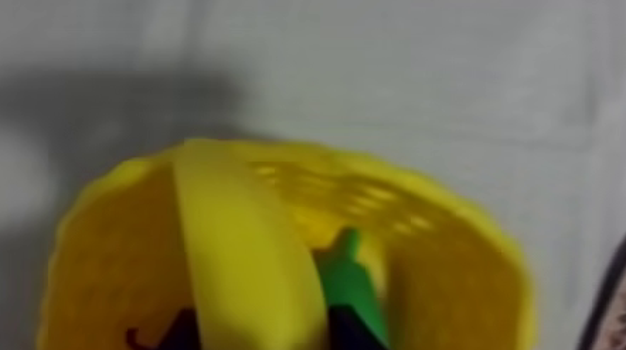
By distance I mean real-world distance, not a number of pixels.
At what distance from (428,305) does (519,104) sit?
141 millimetres

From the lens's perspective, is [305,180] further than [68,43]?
No

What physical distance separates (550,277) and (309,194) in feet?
0.545

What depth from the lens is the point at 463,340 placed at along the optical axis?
0.241m

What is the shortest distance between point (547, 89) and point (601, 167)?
62mm

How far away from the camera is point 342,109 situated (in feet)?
1.058

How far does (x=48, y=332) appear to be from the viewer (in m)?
0.210

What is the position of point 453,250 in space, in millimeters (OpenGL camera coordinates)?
(64, -34, -240)

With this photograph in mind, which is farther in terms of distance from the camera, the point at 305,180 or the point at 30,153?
the point at 30,153

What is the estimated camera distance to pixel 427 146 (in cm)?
31.9

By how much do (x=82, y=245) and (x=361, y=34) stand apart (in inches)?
8.11

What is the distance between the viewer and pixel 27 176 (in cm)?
32.2

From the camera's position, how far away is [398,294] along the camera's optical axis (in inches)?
11.41

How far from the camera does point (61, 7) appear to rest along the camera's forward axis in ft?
1.105

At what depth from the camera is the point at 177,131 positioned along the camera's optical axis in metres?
0.324

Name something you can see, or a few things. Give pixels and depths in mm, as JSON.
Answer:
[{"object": "pear", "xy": [350, 288], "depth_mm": 276}]

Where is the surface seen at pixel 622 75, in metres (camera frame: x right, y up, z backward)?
(0.215, 0.066, -0.329)
